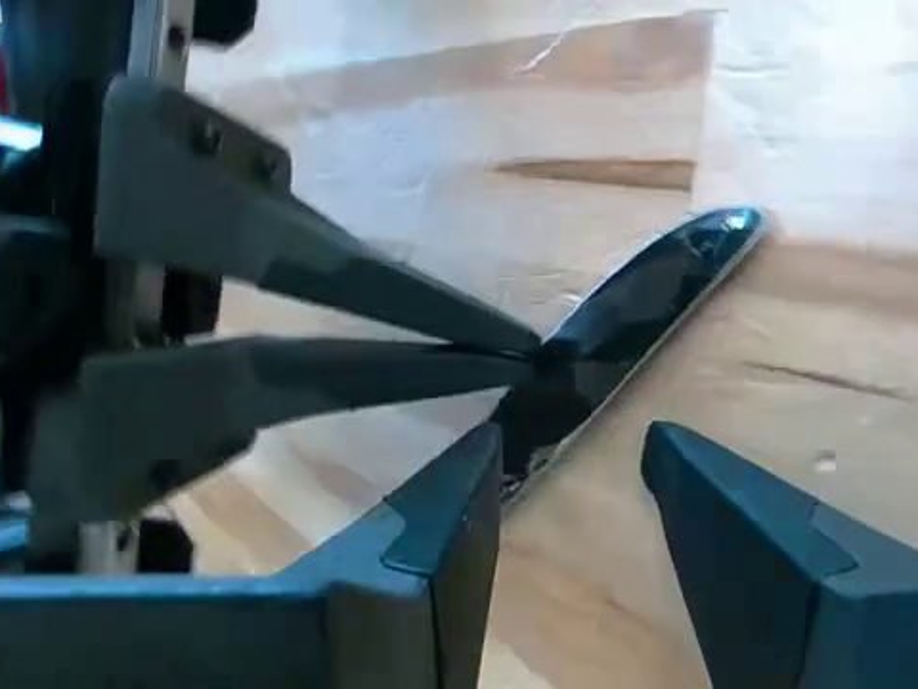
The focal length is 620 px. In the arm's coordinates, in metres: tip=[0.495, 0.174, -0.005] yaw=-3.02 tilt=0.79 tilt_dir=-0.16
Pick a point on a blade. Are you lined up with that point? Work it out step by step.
Blade: at (626, 318)
Where the gripper would land if lowered straight down: (606, 445)
Error right in the picture ≈ 0.005 m
Error up in the picture ≈ 0.024 m
Picture right, in the arm's axes = (cos(yaw), sin(yaw)) = (cos(-3.02), sin(-3.02)) = (-0.993, -0.121)
Picture up, in the arm's axes = (-sin(yaw), cos(yaw)) = (0.121, -0.993)
Move = error right · picture right + error up · picture up = 0.005 · (-0.993, -0.121) + 0.024 · (0.121, -0.993) = (-0.002, -0.024) m
Target = tip + move = (0.495, 0.174) + (-0.002, -0.024) = (0.493, 0.150) m
Distance to move = √((-0.002)² + (-0.024)²) = 0.024 m
Lined up (within 0.02 m)? 0.024 ≥ 0.02, so no
